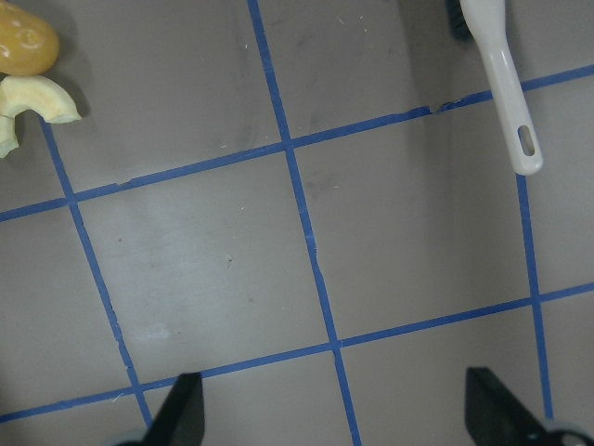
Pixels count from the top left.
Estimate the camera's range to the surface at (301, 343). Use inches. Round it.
Approx. 20 inches

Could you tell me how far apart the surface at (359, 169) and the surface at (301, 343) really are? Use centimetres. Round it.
Approx. 21 centimetres

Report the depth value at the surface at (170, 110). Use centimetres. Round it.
Approx. 45 centimetres

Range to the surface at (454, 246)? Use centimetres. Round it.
Approx. 48 centimetres

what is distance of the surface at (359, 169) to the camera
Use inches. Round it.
Approx. 18 inches

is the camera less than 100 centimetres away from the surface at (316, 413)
Yep

